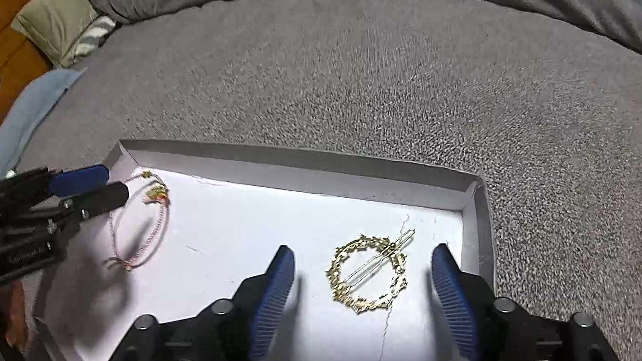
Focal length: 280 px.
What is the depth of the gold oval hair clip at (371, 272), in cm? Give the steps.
True span ~ 4.0 cm
Edge pixels: (327, 278), (405, 269)
Apparent span = sqrt((405 - 327)**2 + (278 - 269)**2) = 79 px
Distance = focal length * true span / apparent span = 280 * 4.0 / 79 = 14.2 cm
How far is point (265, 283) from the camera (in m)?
0.091
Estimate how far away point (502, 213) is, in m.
0.156
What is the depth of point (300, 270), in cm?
14.4
